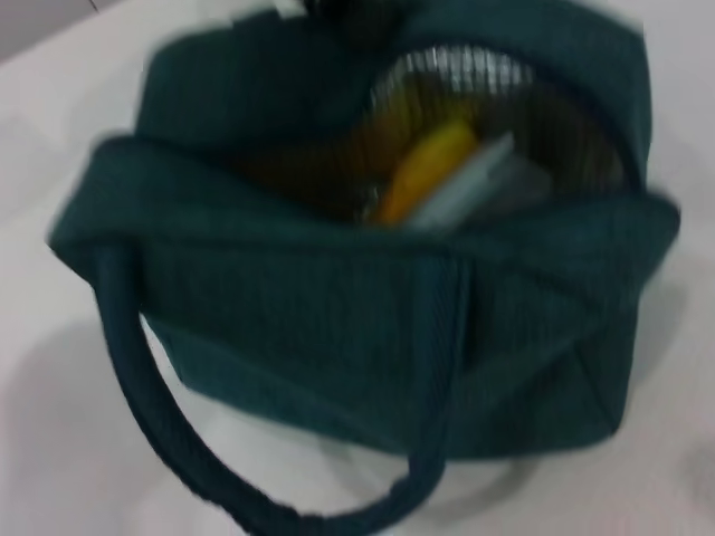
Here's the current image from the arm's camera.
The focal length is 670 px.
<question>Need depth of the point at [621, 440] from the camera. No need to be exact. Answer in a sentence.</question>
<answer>Relative to the camera, the point at [621, 440] sits at a depth of 0.32 m.</answer>
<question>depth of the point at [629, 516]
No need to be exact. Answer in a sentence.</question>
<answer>The depth at the point at [629, 516] is 0.30 m.</answer>
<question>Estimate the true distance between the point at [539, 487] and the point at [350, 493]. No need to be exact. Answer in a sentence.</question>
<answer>Measured in 3D, the distance from the point at [539, 487] to the point at [350, 493] is 0.09 m.</answer>
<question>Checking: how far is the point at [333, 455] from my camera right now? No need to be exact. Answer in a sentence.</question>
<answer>The estimated depth of the point at [333, 455] from the camera is 0.35 m.</answer>
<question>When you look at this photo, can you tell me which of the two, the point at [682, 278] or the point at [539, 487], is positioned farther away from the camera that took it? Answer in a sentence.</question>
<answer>Of the point at [682, 278] and the point at [539, 487], the camera is farther from the point at [682, 278].</answer>
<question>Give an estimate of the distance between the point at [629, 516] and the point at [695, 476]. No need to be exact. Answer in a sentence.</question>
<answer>The distance from the point at [629, 516] to the point at [695, 476] is 0.04 m.</answer>
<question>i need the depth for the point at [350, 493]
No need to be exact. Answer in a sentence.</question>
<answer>The camera sees the point at [350, 493] at a depth of 0.34 m.</answer>
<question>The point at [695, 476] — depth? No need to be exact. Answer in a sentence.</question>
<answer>The photo places the point at [695, 476] at a depth of 0.31 m.</answer>
